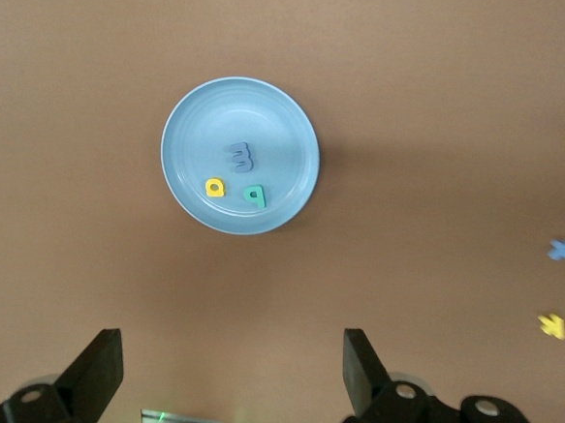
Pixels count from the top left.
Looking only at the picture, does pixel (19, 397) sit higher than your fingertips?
No.

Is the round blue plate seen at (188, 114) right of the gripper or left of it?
Left, as far as I can tell.

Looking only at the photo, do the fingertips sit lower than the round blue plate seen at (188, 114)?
Yes.

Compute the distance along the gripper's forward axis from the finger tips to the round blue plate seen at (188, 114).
The round blue plate seen at (188, 114): 31.3 cm.

